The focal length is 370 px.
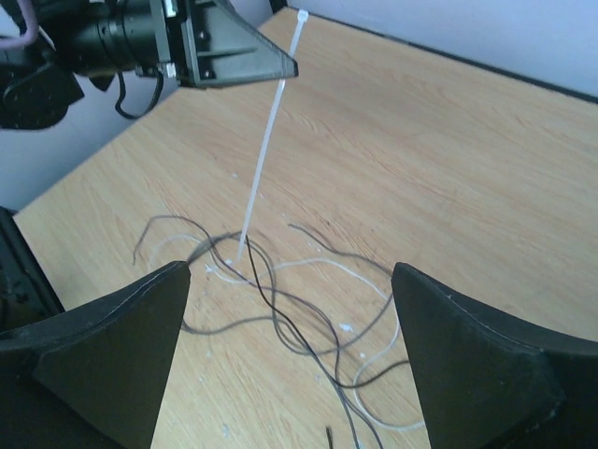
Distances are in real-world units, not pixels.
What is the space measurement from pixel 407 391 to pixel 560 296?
18.8cm

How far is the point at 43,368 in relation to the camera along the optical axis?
62mm

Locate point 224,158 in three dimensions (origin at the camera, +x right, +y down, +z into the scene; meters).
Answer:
(-0.127, -0.113, 0.607)

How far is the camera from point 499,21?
0.551m

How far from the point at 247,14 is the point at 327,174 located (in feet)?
1.741

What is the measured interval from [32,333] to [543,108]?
620 mm

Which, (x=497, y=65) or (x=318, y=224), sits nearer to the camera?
(x=318, y=224)

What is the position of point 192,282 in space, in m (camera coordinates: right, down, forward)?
(-0.146, 0.074, 0.493)

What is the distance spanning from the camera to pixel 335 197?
0.513m

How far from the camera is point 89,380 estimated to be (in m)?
0.076

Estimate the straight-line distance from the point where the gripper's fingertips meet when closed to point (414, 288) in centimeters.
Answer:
5.0

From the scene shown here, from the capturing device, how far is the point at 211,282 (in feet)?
1.596

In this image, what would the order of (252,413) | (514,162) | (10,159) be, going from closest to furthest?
(252,413) → (514,162) → (10,159)

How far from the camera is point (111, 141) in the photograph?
0.709m

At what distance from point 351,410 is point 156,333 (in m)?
0.311

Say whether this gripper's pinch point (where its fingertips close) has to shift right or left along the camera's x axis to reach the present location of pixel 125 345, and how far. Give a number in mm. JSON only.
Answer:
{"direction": "left", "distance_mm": 39}

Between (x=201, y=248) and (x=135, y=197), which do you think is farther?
(x=135, y=197)

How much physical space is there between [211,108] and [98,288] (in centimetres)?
37.4

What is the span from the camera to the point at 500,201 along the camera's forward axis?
45.3cm

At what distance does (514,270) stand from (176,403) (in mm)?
408

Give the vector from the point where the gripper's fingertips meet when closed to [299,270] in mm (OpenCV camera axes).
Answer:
(3, 37, 317)

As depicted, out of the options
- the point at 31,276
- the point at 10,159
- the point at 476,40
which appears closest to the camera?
the point at 31,276

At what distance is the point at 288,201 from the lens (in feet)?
1.738

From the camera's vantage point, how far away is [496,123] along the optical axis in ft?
1.696

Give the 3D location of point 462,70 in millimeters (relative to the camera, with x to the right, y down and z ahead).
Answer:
(259, -252, 587)

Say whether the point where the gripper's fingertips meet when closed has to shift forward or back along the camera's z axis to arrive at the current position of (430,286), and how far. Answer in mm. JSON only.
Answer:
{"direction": "back", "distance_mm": 35}
